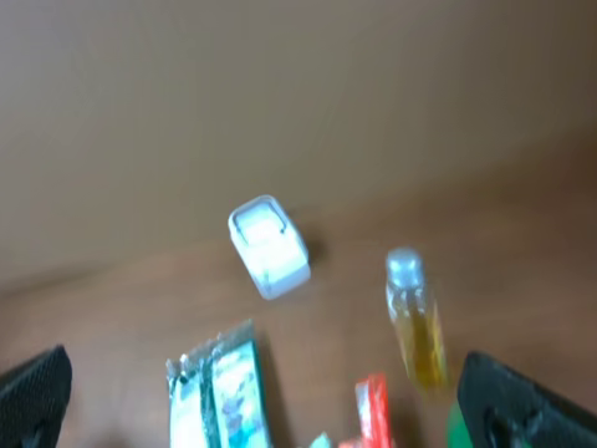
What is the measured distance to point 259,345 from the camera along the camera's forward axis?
554mm

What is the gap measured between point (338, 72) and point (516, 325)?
1.381 ft

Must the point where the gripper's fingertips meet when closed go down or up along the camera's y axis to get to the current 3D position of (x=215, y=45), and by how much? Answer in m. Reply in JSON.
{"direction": "up", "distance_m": 0.303}

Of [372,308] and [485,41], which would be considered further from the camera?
[485,41]

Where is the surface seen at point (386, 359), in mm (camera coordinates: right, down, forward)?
(101, 157, 479)

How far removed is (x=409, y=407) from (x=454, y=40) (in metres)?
0.506

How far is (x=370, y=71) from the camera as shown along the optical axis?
2.060ft

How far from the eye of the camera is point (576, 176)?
621 mm

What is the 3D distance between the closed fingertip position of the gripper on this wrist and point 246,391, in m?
0.414

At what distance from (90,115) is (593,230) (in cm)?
75.3

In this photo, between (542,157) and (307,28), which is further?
(542,157)

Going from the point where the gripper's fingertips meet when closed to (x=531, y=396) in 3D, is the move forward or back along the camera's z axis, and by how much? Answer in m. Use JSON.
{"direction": "back", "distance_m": 0.020}

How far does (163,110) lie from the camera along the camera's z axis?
649 millimetres

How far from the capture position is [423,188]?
0.721 m

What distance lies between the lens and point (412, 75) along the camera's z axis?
25.00 inches

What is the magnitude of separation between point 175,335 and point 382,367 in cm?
32.7

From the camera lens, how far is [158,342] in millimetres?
620

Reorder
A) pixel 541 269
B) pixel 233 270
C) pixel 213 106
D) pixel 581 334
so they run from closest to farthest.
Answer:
pixel 581 334 < pixel 541 269 < pixel 213 106 < pixel 233 270

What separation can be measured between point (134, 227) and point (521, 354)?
0.674 meters

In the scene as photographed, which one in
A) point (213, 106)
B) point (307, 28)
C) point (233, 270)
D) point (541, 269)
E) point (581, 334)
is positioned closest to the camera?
point (581, 334)

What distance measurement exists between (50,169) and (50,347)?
328 millimetres

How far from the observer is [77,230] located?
790 mm

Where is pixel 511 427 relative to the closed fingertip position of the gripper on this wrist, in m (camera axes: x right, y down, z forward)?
(0.049, 0.004, -0.015)

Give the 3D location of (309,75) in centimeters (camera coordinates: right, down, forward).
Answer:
(1.5, -23.0, 62.7)

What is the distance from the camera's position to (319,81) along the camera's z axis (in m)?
0.633

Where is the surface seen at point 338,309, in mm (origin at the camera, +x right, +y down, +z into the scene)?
(54, 117, 562)

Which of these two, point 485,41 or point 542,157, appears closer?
point 485,41
